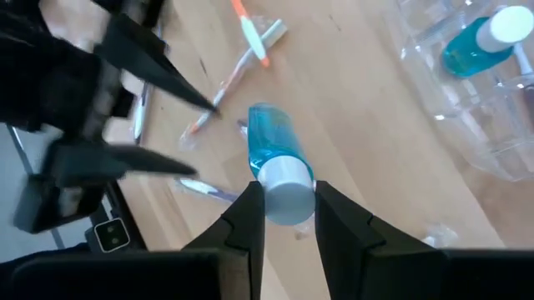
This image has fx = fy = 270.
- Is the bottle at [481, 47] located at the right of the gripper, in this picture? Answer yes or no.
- Yes
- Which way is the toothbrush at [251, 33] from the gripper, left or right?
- Left
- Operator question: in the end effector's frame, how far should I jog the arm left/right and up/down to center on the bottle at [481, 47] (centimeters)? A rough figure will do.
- Right: 14 centimeters; up: 6 centimeters
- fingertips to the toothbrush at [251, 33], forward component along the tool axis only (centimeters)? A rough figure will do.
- 24 centimeters
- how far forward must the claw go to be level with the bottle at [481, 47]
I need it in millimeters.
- 107 millimeters
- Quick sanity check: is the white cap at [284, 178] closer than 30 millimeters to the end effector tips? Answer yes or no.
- Yes
